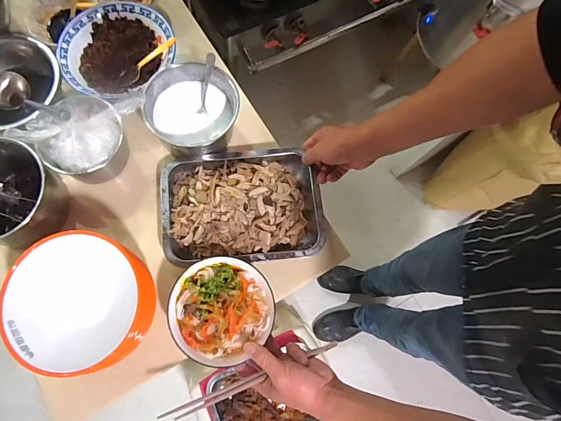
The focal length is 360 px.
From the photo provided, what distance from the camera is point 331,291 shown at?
1278 millimetres

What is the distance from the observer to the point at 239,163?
1.945 feet

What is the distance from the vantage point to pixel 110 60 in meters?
0.60

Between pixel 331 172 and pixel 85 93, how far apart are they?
16.71 inches

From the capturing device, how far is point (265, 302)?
51.4 cm

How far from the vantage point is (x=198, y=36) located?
0.71 m

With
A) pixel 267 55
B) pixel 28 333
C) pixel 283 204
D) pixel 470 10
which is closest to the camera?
pixel 28 333

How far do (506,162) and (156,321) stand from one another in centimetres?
102.6

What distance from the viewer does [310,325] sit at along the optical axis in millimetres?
1233

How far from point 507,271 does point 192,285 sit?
0.43 metres

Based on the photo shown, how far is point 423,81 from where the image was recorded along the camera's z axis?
1.58 meters

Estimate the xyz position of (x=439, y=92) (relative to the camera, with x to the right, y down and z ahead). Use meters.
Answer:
(0.178, -0.133, 0.421)

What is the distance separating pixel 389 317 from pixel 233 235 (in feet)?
2.40

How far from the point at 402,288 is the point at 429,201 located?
50.7cm

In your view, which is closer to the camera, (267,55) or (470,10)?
(470,10)

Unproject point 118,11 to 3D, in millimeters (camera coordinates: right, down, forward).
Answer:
(-289, -353, 611)

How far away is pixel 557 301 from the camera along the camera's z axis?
420 millimetres

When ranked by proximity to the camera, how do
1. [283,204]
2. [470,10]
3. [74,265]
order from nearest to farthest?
[74,265] < [283,204] < [470,10]

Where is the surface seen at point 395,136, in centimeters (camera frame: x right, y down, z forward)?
(15.1, -9.9, 49.3)

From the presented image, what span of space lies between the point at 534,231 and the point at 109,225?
2.005 feet

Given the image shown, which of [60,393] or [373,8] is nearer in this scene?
[60,393]

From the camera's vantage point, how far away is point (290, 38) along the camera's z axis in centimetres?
121.4

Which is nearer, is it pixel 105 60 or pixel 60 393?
pixel 60 393
